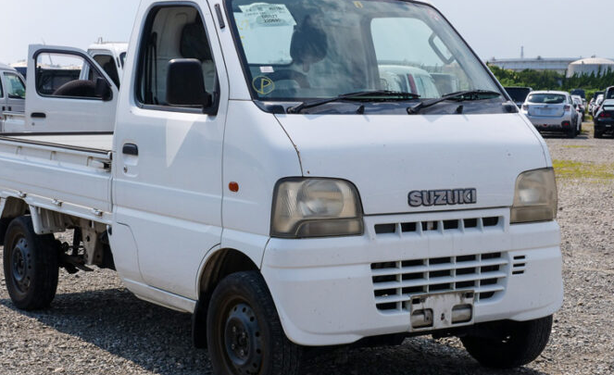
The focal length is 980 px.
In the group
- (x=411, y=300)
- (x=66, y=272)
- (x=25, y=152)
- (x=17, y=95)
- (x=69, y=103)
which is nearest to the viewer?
(x=411, y=300)

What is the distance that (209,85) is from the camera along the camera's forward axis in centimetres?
556

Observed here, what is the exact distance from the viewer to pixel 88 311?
7.34 metres

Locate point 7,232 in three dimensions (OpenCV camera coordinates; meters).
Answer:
(-2.28, 0.35, 7.44)

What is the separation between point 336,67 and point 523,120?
105 centimetres

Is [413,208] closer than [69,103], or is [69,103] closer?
[413,208]

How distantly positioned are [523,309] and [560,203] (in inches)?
392

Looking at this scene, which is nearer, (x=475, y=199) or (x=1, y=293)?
(x=475, y=199)

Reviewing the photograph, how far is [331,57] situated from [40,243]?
2.91 m

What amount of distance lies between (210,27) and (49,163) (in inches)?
82.0

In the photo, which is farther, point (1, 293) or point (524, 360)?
point (1, 293)

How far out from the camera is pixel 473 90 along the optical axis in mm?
5525

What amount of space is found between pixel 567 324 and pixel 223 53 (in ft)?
11.1

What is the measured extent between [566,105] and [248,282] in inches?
1209

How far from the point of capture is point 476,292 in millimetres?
4951

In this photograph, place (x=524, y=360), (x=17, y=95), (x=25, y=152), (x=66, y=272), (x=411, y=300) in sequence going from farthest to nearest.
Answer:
(x=17, y=95) > (x=66, y=272) > (x=25, y=152) > (x=524, y=360) > (x=411, y=300)

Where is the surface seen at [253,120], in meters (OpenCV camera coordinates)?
(-0.26, -0.33, 4.80)

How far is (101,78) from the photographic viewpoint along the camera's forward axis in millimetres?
12840

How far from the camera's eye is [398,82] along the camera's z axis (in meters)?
5.52

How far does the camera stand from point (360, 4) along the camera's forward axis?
5716 mm

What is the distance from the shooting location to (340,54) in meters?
5.40

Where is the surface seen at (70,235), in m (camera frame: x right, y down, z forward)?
(-2.53, 0.52, 10.47)

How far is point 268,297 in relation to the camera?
4.70m
